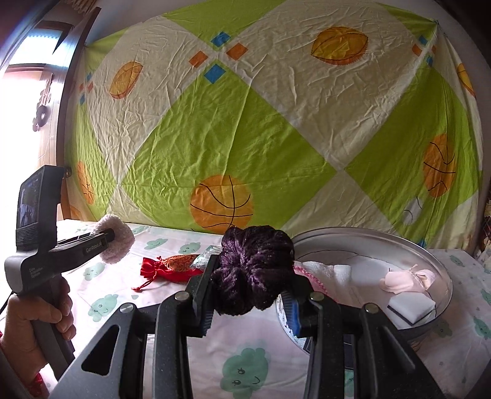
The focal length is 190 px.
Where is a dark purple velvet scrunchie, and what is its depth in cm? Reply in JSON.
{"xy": [255, 270], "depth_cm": 8.9}
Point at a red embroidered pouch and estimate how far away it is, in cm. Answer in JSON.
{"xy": [172, 267], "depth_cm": 27.6}
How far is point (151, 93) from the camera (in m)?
0.358
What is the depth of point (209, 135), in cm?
36.0
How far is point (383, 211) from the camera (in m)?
0.350
